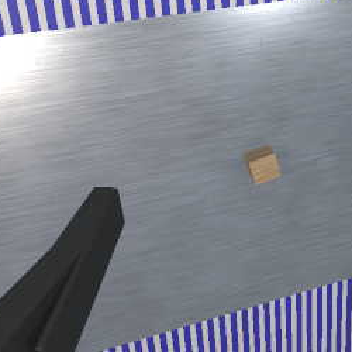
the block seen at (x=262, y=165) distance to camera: 278 millimeters
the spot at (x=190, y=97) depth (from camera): 278 millimeters
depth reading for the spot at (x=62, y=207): 314 millimeters
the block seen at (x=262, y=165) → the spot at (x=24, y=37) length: 202 millimeters
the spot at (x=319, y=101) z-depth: 279 millimeters
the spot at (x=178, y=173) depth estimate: 304 millimeters
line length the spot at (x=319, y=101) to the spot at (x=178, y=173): 139 millimeters
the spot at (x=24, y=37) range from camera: 260 millimeters
